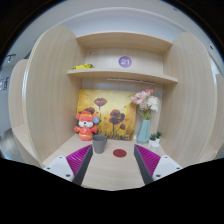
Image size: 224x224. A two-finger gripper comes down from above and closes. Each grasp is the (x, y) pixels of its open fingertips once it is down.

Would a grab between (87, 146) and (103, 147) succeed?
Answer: No

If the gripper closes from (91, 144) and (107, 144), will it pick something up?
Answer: Yes

